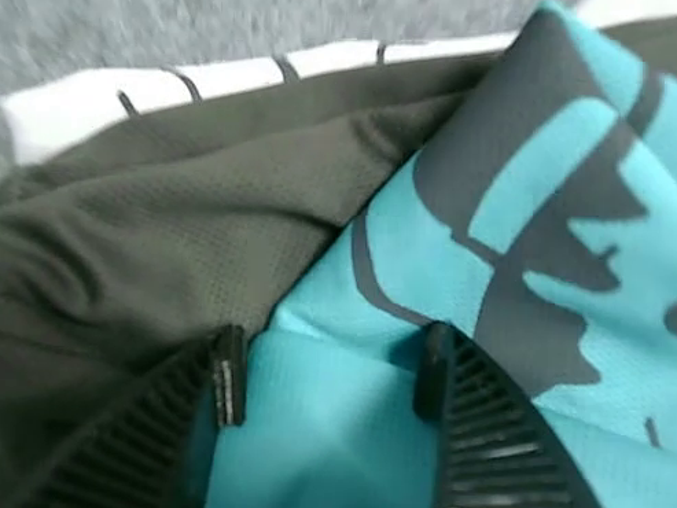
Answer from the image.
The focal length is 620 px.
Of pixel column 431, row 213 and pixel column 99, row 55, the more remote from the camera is pixel column 99, row 55.
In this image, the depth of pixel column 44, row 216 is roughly 12.8 cm.
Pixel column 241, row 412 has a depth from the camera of 12.1 cm.
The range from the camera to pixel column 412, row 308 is 13.3 cm.
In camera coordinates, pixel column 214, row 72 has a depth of 15.0 cm.
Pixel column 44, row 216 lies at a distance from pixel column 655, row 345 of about 13.3 cm.
